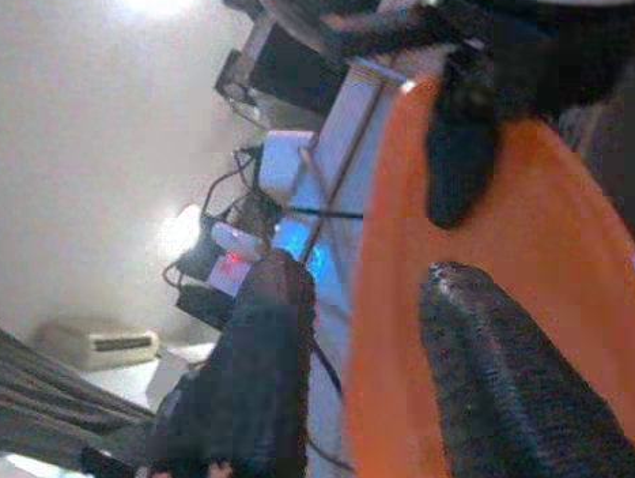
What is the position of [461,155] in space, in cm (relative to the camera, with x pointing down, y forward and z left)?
(-3.4, 23.0, -6.0)

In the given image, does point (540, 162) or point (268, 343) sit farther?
point (540, 162)

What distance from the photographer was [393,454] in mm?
320

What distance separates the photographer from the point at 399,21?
0.19m

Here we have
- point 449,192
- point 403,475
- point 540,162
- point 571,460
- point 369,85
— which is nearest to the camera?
point 571,460

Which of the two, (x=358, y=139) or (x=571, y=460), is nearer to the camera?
(x=571, y=460)

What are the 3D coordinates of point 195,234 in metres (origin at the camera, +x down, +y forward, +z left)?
(-0.003, 0.682, 0.151)

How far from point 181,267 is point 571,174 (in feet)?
1.89

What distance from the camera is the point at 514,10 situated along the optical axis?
156 mm

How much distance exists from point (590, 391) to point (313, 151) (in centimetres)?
56.5

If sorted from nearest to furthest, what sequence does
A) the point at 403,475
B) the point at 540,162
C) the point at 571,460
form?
the point at 571,460
the point at 540,162
the point at 403,475

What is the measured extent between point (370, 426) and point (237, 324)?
27.9 cm

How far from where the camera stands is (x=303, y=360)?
7.1cm

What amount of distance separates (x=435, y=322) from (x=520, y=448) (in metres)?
0.03

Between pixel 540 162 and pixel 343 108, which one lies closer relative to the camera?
pixel 540 162

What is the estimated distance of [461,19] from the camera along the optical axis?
0.588ft

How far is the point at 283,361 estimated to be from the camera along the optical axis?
0.220 ft

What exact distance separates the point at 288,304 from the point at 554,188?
14.6 centimetres

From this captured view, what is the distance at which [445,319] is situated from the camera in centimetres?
8.5

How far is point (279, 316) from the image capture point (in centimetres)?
7.3

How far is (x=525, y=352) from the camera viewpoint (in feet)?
0.23

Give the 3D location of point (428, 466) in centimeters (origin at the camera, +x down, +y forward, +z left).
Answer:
(12.9, 30.7, -6.3)
